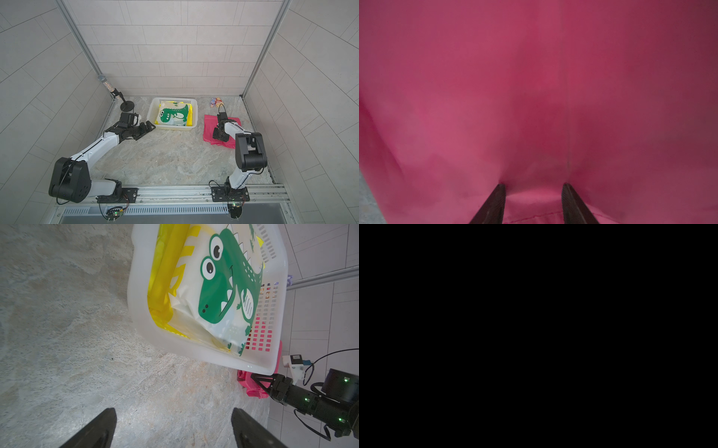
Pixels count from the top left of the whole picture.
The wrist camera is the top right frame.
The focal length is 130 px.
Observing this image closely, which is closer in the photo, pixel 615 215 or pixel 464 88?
pixel 464 88

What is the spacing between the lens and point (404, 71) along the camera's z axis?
0.236 ft

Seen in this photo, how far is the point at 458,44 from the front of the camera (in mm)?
69

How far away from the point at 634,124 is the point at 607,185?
1.76 inches

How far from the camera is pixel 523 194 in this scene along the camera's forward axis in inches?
3.56

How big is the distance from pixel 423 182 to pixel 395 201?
2.4cm

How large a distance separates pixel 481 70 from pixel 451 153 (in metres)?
0.06

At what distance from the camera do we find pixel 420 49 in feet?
0.23

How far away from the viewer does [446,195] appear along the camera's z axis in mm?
93

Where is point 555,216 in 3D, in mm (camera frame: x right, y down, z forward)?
(16, 70, 94)

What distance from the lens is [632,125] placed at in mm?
79

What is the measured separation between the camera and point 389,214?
91 millimetres

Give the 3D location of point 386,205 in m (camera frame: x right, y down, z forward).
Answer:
(-0.106, 0.059, 0.090)

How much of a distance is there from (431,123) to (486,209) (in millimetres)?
59

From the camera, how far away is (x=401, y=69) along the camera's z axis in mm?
72
